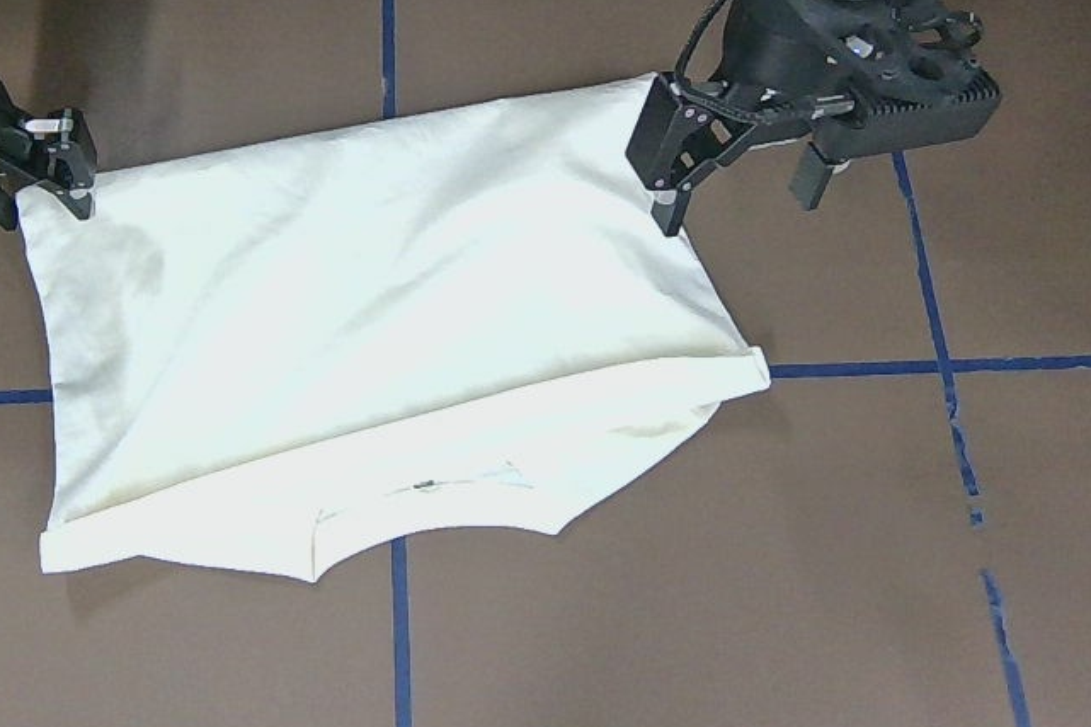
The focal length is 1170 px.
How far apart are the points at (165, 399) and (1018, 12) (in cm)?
76.7
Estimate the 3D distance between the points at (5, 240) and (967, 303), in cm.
71.7
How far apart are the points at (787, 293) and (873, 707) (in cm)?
28.8
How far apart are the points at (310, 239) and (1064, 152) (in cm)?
60.0
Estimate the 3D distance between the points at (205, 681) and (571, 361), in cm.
32.1
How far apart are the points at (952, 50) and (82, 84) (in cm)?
65.9
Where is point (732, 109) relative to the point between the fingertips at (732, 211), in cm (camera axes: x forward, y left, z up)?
-8.2, 1.8, 5.1
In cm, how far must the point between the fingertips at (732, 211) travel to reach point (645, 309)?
17.9
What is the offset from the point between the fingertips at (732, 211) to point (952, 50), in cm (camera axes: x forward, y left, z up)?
-16.3, -6.1, 6.9
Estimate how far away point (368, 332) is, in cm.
83.3
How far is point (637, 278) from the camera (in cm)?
84.8
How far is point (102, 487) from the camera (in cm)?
77.1
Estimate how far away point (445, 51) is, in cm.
95.5
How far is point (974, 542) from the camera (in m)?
0.808
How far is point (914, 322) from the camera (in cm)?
87.6
